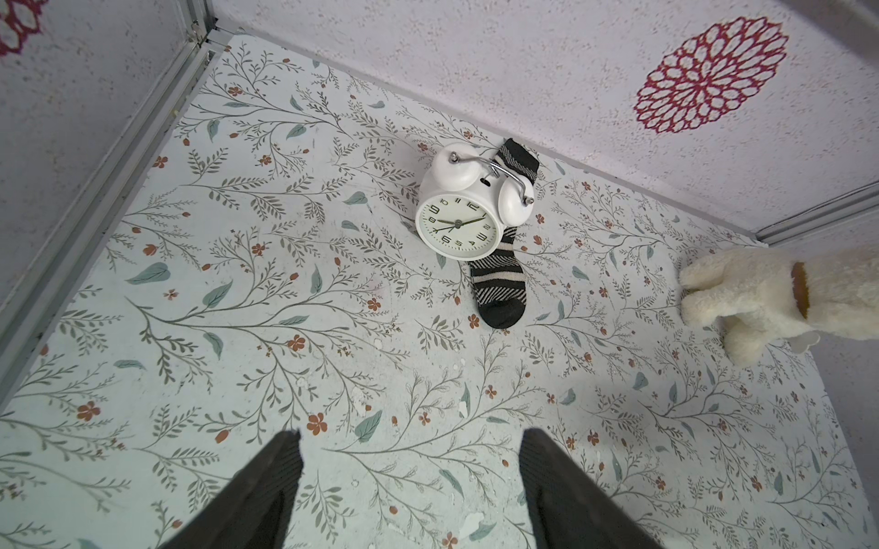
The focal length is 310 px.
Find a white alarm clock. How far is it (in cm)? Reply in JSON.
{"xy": [474, 197], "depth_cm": 30.9}
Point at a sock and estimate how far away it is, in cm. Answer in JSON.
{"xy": [496, 271], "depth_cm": 40.8}
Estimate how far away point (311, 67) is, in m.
0.448
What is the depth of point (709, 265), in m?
0.510
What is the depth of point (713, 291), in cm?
48.4
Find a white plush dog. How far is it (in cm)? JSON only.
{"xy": [779, 296], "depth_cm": 42.9}
